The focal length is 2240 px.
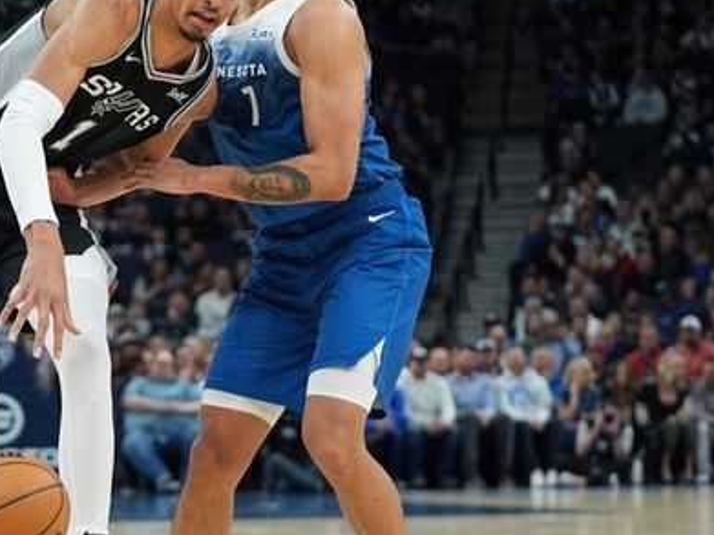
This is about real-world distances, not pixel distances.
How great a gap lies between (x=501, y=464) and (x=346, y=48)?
12.5 meters

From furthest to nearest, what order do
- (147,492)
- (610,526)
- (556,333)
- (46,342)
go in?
(556,333), (147,492), (610,526), (46,342)

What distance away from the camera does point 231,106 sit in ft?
19.6

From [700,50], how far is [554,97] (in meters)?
1.77

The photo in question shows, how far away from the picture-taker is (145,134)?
19.0 ft

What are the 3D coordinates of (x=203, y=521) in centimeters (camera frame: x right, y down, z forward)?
(-41, 67, 592)

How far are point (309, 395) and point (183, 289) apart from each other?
14273 mm

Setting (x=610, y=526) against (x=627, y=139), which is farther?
(x=627, y=139)

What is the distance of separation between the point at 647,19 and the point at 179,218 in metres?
7.64

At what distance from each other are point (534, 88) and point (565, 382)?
9909mm

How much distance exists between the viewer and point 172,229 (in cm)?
2223

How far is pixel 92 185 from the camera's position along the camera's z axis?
19.0 feet

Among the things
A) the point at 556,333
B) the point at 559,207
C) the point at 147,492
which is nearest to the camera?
the point at 147,492

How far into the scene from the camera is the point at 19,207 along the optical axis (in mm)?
5285

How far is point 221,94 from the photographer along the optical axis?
5.95 metres

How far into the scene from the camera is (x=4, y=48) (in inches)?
232

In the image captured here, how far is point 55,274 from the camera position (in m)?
5.16

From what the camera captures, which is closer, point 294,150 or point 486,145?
point 294,150

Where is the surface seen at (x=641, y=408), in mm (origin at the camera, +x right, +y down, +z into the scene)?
(2328, 1151, 18506)

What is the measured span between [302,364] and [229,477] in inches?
14.1

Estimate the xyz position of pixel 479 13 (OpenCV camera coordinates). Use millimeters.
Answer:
(1584, -3294, 29181)

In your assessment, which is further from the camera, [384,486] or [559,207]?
[559,207]

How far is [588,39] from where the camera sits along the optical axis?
27362 mm
